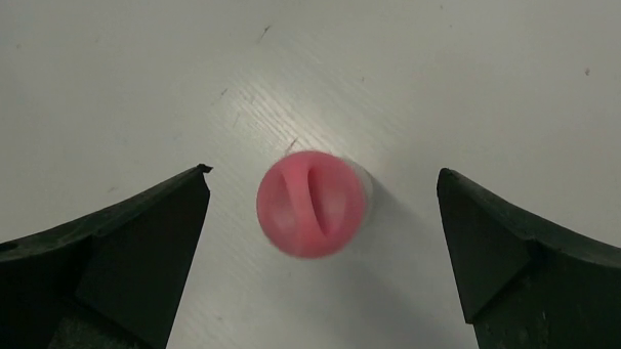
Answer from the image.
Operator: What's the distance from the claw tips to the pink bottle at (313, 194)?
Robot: about 0.8 centimeters
